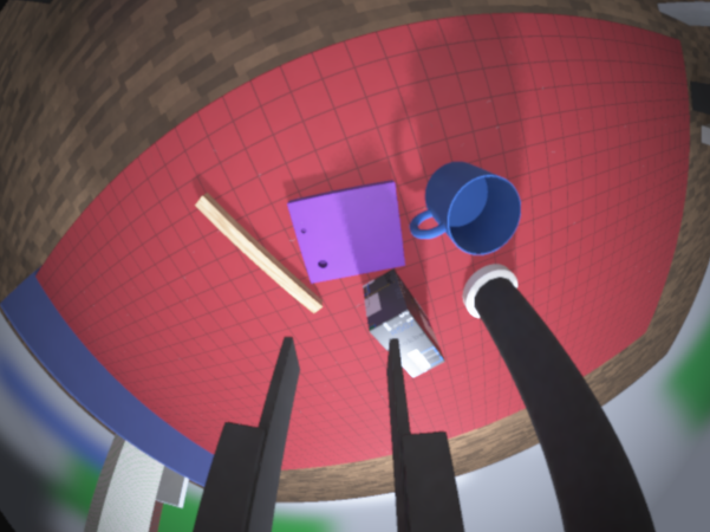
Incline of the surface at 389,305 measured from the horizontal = 90 deg
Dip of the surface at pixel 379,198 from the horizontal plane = 0 deg
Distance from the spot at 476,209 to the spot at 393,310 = 167 millimetres
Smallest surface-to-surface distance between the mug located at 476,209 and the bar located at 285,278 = 160 millimetres
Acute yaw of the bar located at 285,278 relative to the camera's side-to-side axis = 50 deg
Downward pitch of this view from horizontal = 60 deg
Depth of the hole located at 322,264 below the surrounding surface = 12 millimetres
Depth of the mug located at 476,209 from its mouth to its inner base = 76 millimetres
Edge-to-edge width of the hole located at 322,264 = 12 millimetres
